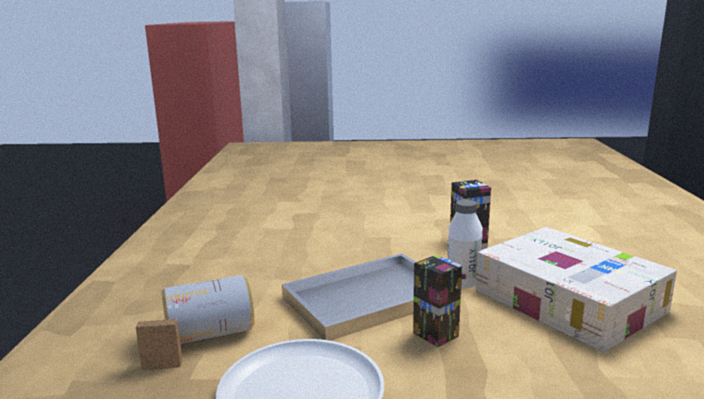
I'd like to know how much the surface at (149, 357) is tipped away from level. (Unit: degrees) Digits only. 90
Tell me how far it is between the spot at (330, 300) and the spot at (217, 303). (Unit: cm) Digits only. 18
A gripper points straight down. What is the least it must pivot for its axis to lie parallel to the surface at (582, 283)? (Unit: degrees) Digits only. 90
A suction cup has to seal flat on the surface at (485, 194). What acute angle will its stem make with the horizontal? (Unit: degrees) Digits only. 0
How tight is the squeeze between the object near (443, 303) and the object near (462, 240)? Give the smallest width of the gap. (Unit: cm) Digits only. 12
